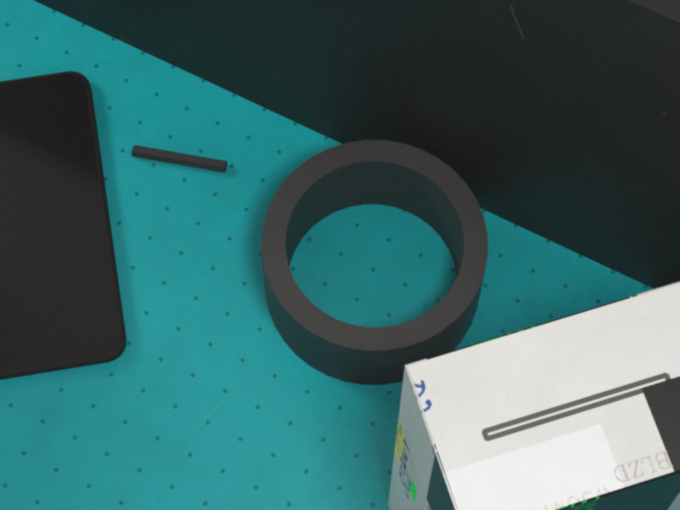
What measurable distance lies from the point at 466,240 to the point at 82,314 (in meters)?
0.17

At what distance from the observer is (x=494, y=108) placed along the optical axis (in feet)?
2.54

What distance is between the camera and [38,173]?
2.843 feet

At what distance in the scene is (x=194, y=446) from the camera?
0.83m

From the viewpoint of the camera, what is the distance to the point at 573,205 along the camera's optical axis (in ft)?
2.69

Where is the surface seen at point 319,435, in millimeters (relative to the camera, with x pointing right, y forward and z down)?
(-9, 831, 79)

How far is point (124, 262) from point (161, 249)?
17mm

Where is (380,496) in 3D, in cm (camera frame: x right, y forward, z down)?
(1.7, 82.2, 10.4)

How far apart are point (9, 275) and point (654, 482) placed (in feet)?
1.12

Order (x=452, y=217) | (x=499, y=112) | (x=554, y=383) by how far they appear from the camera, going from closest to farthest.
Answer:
(x=554, y=383), (x=499, y=112), (x=452, y=217)

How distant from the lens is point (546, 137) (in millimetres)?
775

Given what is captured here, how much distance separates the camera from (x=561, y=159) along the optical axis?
0.79 m

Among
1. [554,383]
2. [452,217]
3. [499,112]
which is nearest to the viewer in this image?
[554,383]

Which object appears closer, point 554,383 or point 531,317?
point 554,383

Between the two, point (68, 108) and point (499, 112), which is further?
point (68, 108)

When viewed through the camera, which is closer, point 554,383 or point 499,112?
point 554,383

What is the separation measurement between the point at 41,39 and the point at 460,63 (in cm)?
23.9

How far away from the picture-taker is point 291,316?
0.80 metres

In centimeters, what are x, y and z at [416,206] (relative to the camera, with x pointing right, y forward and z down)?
(3.4, 85.9, -2.2)

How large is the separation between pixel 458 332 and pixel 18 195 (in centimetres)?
20.8

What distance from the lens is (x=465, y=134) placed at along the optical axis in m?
0.81

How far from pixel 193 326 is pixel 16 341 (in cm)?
7.8

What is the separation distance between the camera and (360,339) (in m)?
0.80
